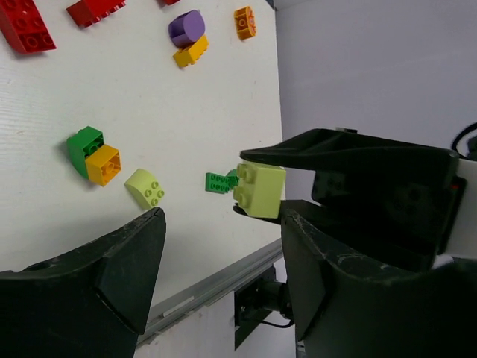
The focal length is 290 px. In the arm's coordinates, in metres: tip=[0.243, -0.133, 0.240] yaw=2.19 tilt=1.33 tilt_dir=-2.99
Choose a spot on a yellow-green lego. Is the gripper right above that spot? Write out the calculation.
Yellow-green lego: at (257, 193)
Going straight down, the gripper lands at: (4, 220)
Offset right in the picture ≈ 0.035 m
Offset up in the picture ≈ 0.014 m
Picture right, in the arm's axes = (cos(yaw), sin(yaw)) = (cos(2.19), sin(2.19)) = (-0.580, 0.814)
Picture up, in the arm's axes = (-sin(yaw), cos(yaw)) = (-0.814, -0.580)
Move = offset right × picture right + offset up × picture up = 0.035 × (-0.580, 0.814) + 0.014 × (-0.814, -0.580) = (-0.032, 0.020) m
Target = tip + move = (0.243, -0.133) + (-0.032, 0.020) = (0.211, -0.113) m
Distance to move = √((-0.032)² + 0.020²) = 0.038 m
Lined up (within 0.02 m)? 0.038 ≥ 0.02, so no
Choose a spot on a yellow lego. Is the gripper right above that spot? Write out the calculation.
Yellow lego: at (186, 56)
Going straight down, the gripper lands at: (4, 220)
Offset right in the picture ≈ 0.199 m
Offset up in the picture ≈ 0.260 m
Picture right, in the arm's axes = (cos(yaw), sin(yaw)) = (cos(2.19), sin(2.19)) = (-0.580, 0.814)
Picture up, in the arm's axes = (-sin(yaw), cos(yaw)) = (-0.814, -0.580)
Move = offset right × picture right + offset up × picture up = 0.199 × (-0.580, 0.814) + 0.260 × (-0.814, -0.580) = (-0.327, 0.011) m
Target = tip + move = (0.243, -0.133) + (-0.327, 0.011) = (-0.084, -0.122) m
Distance to move = √((-0.327)² + 0.011²) = 0.327 m
Lined up (within 0.02 m)? 0.327 ≥ 0.02, so no
